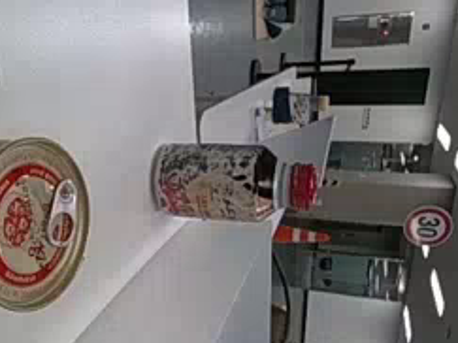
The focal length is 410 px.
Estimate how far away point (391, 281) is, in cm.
1093.8
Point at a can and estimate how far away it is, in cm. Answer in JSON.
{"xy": [0, 198], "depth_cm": 16.0}
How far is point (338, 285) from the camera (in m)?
11.39
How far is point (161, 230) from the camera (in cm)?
37.9
